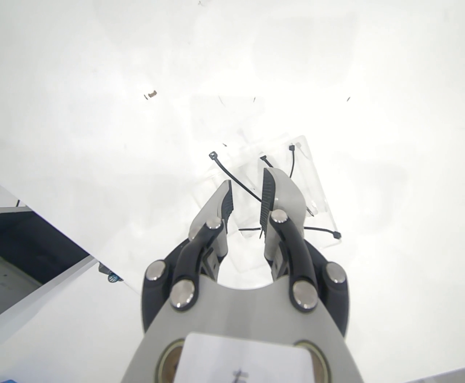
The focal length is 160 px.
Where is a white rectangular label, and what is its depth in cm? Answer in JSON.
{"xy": [209, 358], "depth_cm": 4.2}
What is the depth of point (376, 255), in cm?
18.3
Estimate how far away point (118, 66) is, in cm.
13.9
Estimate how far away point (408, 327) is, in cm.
21.3
